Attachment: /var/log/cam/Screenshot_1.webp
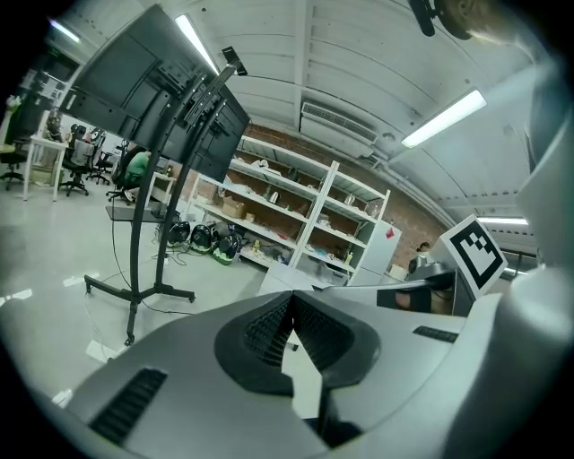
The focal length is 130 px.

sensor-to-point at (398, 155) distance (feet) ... 6.2
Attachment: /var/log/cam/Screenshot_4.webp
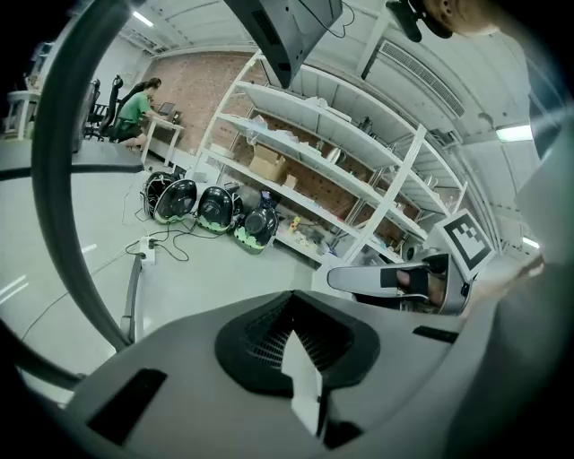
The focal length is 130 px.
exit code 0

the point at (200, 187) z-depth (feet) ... 4.6
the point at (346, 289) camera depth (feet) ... 0.5
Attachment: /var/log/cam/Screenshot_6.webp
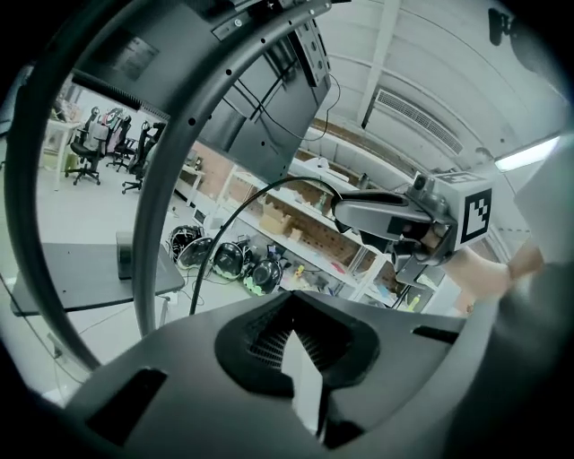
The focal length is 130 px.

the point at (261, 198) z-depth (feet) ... 4.9
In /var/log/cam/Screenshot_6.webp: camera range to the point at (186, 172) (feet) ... 8.4
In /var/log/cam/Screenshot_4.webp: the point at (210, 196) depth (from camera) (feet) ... 3.1
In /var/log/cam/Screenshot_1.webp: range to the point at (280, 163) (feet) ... 8.5
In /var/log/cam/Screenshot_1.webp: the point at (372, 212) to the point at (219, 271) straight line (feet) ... 8.2
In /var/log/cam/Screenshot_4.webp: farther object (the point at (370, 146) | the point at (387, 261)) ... point at (387, 261)
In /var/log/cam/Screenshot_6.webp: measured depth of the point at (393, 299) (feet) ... 4.3
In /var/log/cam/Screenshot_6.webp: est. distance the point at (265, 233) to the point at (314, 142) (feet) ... 4.5
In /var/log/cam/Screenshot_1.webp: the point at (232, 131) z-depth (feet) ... 3.2
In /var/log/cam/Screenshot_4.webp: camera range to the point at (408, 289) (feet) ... 0.3
